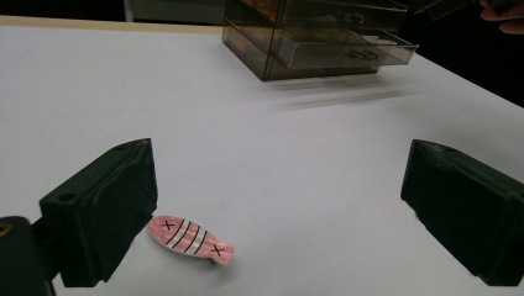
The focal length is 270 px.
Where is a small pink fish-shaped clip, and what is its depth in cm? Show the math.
Position in the image: (192, 238)
Edge pixels: (185, 255), (195, 223)
Size in pixels = sqrt((195 - 185)^2 + (255 - 223)^2) = 34 px
Real size: about 1.9 cm
Depth = focal length * real size / size in pixels = 270 * 1.9 / 34 = 15.1 cm
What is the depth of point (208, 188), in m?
0.194
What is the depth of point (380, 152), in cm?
27.9
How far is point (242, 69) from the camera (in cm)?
36.0
